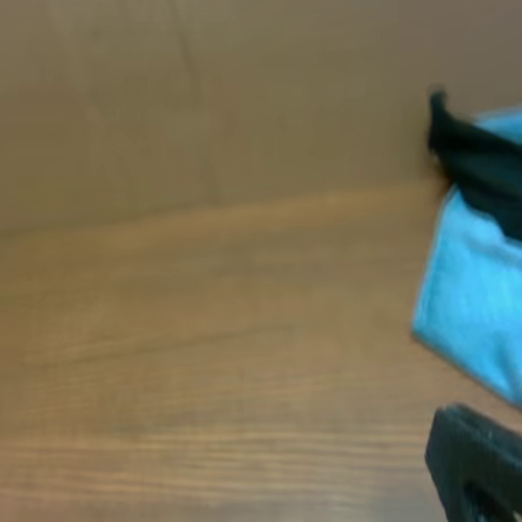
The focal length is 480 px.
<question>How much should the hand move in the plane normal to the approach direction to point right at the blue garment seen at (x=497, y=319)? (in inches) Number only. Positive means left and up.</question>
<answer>[-9.2, -5.4]</answer>
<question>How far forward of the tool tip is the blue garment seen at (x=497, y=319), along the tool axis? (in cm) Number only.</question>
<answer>25.9</answer>
